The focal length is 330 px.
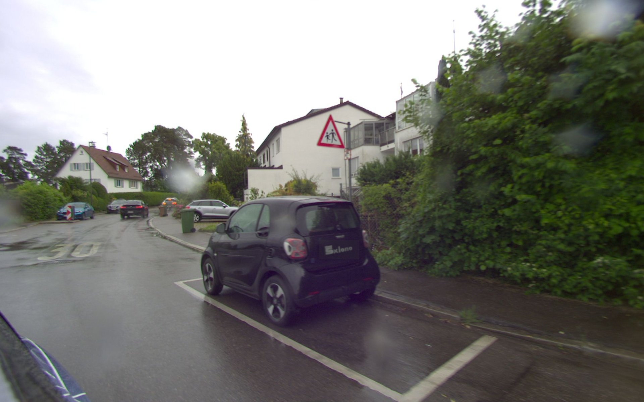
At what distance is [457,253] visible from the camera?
5699 mm

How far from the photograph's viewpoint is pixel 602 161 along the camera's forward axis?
4.57 meters

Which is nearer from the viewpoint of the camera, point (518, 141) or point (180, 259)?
point (518, 141)

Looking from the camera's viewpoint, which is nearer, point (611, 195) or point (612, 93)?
point (612, 93)

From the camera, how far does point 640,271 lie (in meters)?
4.05

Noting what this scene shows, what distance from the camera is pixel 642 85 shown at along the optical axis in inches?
153

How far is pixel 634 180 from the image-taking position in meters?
4.20

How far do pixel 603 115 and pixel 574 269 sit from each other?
206 centimetres

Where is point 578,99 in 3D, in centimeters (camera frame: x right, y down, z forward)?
(356, -133, 456)

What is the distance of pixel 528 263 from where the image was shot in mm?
5184

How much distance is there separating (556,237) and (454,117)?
2926 mm

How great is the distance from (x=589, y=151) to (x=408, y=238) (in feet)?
9.68

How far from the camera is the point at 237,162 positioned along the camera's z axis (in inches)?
1289

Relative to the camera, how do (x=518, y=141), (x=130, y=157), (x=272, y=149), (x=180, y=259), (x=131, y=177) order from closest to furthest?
1. (x=518, y=141)
2. (x=180, y=259)
3. (x=272, y=149)
4. (x=131, y=177)
5. (x=130, y=157)

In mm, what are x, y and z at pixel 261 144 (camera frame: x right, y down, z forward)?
(-5794, -5643, 35163)

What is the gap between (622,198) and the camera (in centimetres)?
418

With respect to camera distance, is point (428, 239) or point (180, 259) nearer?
point (428, 239)

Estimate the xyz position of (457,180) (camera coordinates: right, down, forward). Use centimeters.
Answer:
(245, -33, 587)

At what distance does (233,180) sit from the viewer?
3235 centimetres

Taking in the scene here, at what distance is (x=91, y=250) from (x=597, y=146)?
13.4 meters

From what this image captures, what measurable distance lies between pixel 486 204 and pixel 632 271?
200cm

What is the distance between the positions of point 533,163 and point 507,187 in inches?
18.6

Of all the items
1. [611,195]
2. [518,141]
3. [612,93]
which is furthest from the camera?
[518,141]
